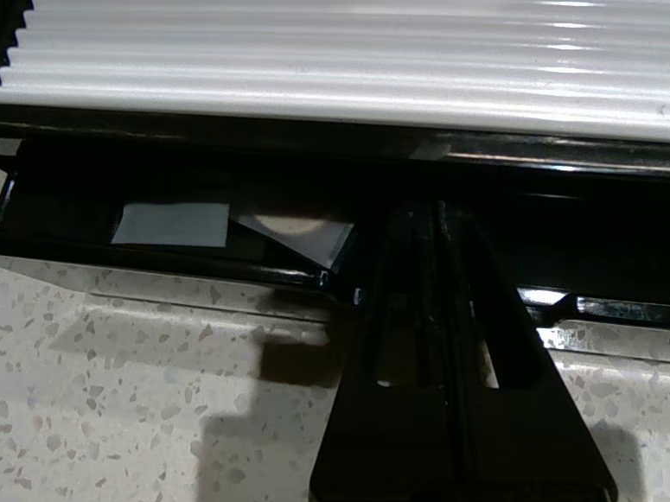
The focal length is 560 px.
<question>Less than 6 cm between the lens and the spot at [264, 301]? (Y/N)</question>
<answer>N.</answer>
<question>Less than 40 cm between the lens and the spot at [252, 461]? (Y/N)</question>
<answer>Y.</answer>
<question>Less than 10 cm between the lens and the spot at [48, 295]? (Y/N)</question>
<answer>N.</answer>
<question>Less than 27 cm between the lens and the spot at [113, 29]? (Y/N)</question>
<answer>Y.</answer>
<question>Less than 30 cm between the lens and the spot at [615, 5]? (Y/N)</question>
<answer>Y.</answer>
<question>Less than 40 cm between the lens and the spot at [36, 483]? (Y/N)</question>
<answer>Y.</answer>
